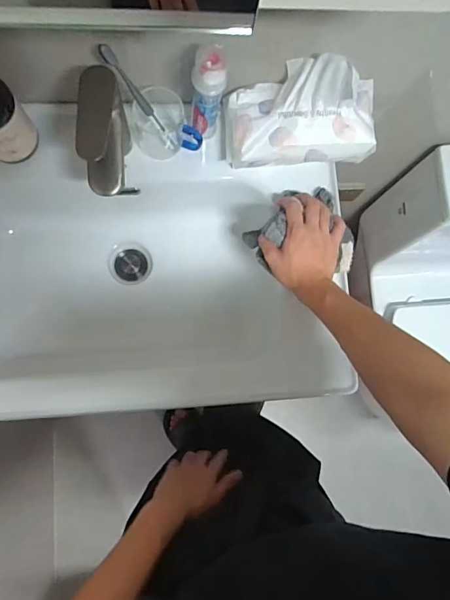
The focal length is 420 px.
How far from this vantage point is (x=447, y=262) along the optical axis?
1.184m

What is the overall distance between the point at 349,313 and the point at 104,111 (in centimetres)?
37.3

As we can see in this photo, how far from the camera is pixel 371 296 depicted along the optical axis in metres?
1.168

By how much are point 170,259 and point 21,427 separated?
33.01 inches

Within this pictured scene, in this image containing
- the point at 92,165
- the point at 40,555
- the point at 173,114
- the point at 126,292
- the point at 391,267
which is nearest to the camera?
the point at 92,165

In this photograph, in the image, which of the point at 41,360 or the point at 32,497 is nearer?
the point at 41,360

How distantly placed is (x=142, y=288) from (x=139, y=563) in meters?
0.454

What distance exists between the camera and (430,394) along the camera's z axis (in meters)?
0.376

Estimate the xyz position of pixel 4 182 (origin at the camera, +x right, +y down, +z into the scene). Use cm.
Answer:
(-34.7, -18.5, 66.4)

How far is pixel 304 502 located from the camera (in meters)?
0.563

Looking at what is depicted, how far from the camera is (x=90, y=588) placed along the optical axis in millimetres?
435

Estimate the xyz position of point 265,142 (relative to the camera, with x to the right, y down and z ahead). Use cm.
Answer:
(5.8, -22.7, 60.4)

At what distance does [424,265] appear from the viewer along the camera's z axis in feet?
3.769

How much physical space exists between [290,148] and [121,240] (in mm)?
346

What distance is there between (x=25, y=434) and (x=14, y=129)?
39.83 inches

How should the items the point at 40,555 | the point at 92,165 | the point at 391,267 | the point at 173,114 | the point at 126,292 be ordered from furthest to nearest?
the point at 40,555 > the point at 391,267 > the point at 126,292 > the point at 173,114 > the point at 92,165

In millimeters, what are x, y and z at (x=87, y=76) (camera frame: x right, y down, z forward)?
(-159, -258, 485)

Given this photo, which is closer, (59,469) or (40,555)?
(40,555)

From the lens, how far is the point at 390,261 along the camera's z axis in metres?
1.120

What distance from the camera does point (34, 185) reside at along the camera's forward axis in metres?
0.693

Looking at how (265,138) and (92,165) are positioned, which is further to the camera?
(265,138)

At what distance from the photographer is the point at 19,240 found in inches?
27.32

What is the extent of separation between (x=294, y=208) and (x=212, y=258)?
22.3 cm
